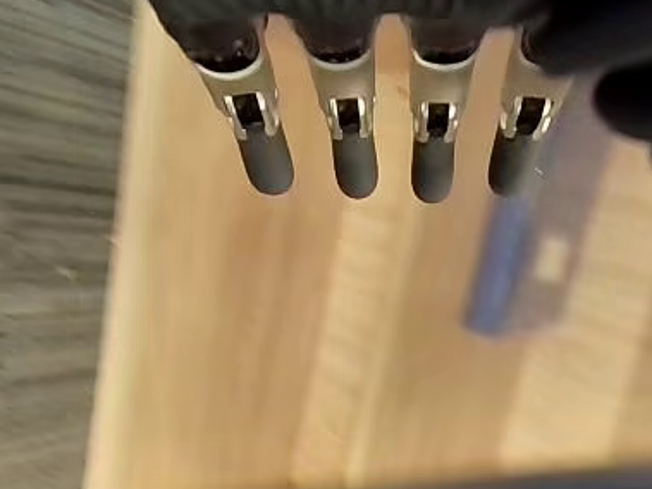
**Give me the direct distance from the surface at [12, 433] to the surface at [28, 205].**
298 mm

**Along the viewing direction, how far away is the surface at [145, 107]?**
695 mm

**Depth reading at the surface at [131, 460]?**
704 mm

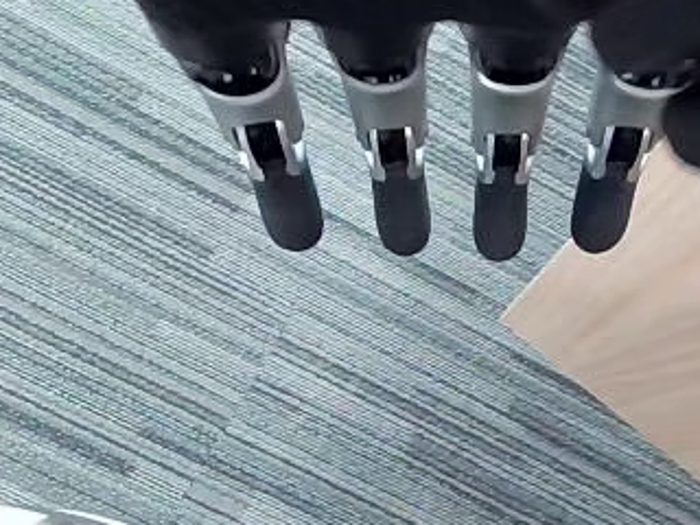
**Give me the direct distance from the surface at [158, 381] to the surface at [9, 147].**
251 mm

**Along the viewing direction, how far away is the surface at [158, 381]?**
612 mm

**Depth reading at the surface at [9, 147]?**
681 mm

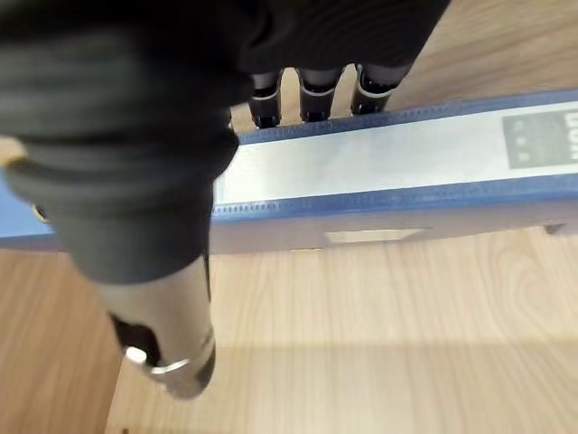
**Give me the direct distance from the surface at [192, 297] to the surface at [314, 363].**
273 mm

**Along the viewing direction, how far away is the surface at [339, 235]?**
185 mm

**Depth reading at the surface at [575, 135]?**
84 mm

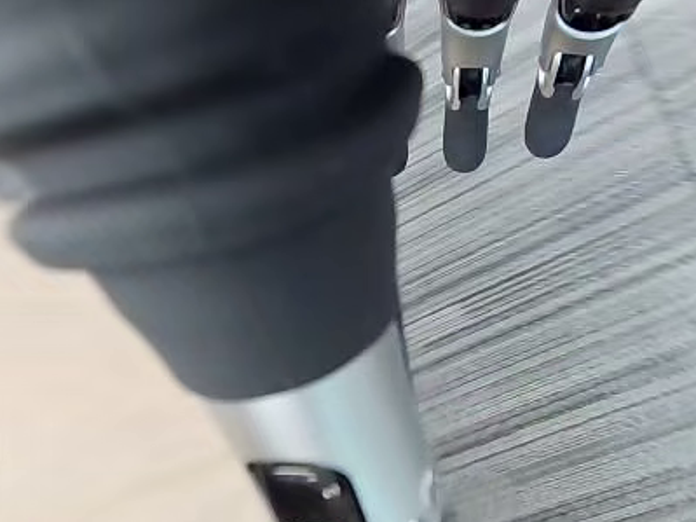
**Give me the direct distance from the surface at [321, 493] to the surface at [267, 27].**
83 mm

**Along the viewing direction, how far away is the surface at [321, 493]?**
101 mm

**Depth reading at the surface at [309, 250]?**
66 mm

